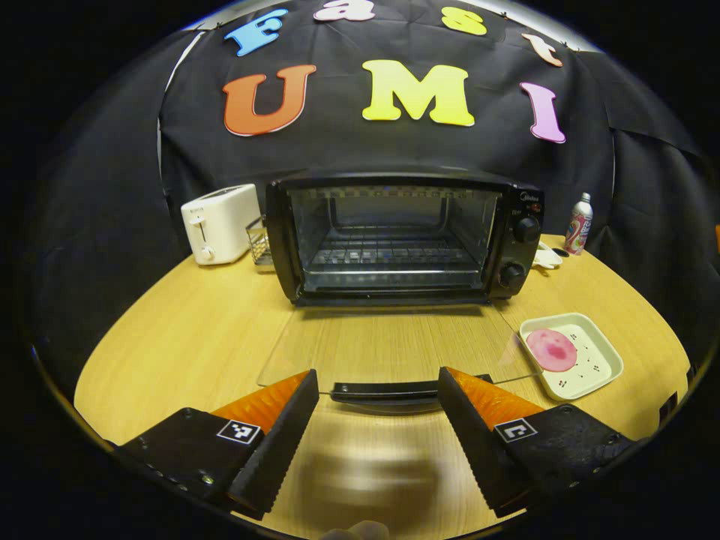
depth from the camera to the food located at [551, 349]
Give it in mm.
It's about 200 mm away.

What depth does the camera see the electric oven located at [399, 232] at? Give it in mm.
Around 448 mm.

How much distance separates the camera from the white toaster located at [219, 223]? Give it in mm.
I'd say 396 mm.

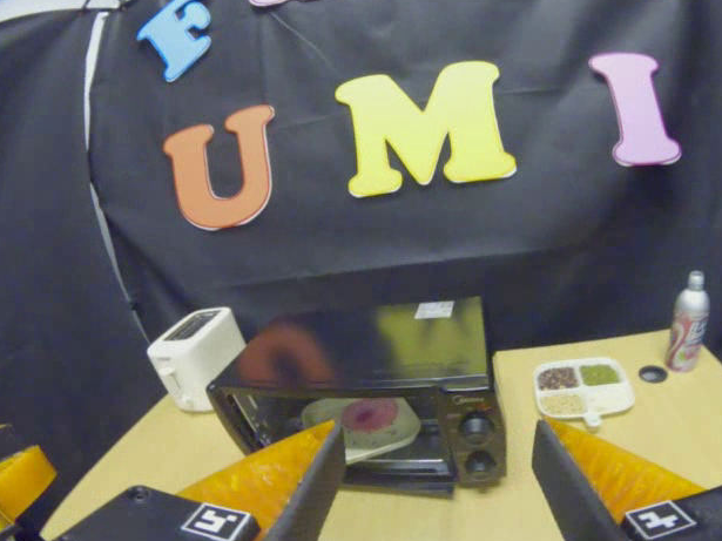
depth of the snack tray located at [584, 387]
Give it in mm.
It's about 489 mm away.

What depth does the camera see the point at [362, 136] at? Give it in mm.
Around 749 mm.

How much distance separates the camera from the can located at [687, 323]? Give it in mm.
I'd say 420 mm.

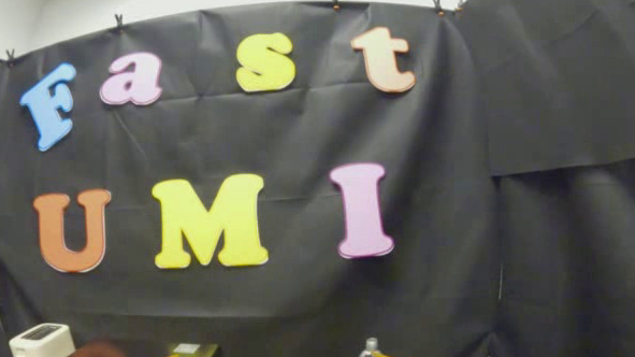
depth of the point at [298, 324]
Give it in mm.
It's about 912 mm away.

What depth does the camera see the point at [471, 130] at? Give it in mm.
Around 1038 mm.

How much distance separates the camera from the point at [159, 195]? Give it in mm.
I'd say 987 mm.

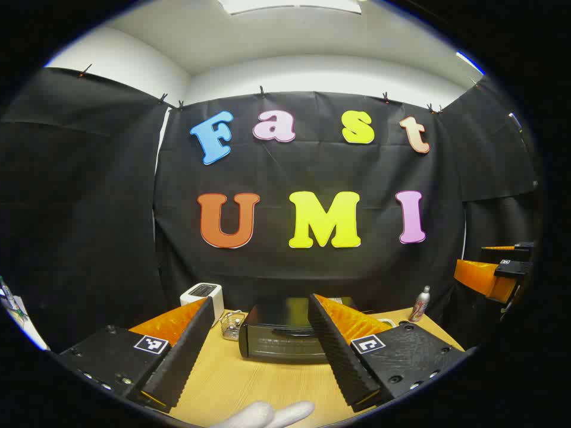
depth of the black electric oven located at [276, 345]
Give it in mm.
It's about 365 mm away.

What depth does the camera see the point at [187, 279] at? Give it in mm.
Around 799 mm.

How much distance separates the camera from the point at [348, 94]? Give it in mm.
I'd say 879 mm.

